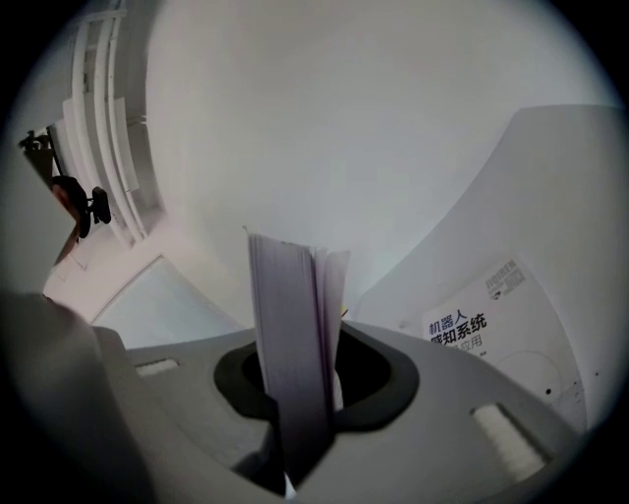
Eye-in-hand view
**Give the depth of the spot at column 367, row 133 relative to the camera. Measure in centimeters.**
Close to 25.3 cm.

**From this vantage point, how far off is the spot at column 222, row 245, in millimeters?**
The camera is 596 mm from the spot at column 222, row 245.

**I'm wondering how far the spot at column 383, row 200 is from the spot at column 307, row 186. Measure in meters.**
My estimate is 0.196 m.

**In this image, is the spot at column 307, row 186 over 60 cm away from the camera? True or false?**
False.

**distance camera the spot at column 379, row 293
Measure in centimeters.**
The depth is 45.0 cm.

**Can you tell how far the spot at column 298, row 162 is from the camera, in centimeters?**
The depth is 33.9 cm.

